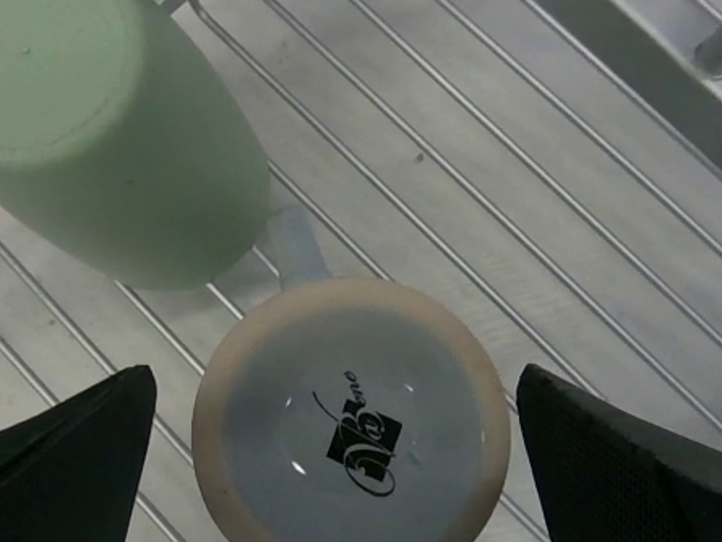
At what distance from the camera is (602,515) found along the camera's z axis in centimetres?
10.0

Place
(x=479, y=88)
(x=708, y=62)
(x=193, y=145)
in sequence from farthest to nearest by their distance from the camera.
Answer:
(x=479, y=88), (x=193, y=145), (x=708, y=62)

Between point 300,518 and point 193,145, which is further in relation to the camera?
point 193,145

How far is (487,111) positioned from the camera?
0.970 ft

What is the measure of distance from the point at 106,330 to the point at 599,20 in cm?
24.8

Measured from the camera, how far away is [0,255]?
0.916ft

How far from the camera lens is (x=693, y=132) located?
3.14 inches

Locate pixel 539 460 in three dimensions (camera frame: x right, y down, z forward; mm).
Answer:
(37, 40, 133)

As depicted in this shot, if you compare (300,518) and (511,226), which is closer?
(300,518)

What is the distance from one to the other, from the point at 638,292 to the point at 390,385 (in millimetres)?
184

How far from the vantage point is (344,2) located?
30.4 cm

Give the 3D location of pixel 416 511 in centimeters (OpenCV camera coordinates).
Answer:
(1.1, 5.0, 13.2)

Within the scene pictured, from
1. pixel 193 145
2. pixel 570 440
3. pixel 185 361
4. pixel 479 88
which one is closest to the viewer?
pixel 570 440

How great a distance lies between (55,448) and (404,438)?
71 millimetres

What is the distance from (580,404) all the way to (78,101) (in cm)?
11.6

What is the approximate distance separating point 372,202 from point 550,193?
8.0 centimetres

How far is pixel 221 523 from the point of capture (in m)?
0.13

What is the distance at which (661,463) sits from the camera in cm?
8.8

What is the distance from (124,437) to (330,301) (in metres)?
0.05

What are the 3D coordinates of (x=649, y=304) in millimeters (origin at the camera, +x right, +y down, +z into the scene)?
(126, 15, 281)

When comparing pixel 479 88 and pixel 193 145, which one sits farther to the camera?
pixel 479 88

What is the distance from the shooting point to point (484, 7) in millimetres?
304

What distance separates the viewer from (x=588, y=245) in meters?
0.28
